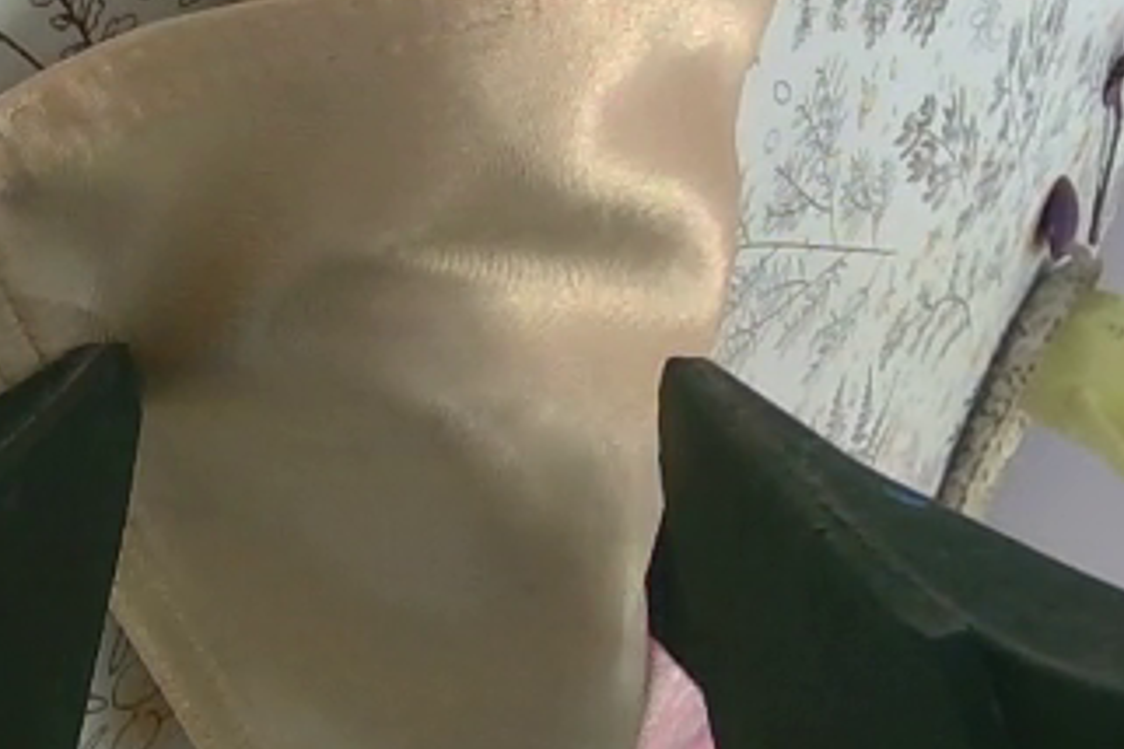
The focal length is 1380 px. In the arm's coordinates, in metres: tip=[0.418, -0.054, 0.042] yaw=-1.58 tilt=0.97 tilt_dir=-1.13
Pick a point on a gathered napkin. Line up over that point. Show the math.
Gathered napkin: pixel (400, 211)
Going straight down, the gripper lands at: (386, 381)
Offset right in the picture ≈ -0.001 m
Offset up in the picture ≈ 0.022 m
Picture right, in the arm's axes = (cos(yaw), sin(yaw)) = (cos(-1.58), sin(-1.58)) = (-0.009, -1.000)
Picture up, in the arm's axes = (-sin(yaw), cos(yaw)) = (1.000, -0.009)
Move = offset right * picture right + offset up * picture up = -0.001 * (-0.009, -1.000) + 0.022 * (1.000, -0.009) = (0.022, 0.001) m
New position = tip + move = (0.418, -0.054) + (0.022, 0.001) = (0.440, -0.053) m
Distance to move = sqrt(0.022^2 + 0.001^2) = 0.022 m
Lined up before the move (within 0.02 m)? 0.022 >= 0.02, so no
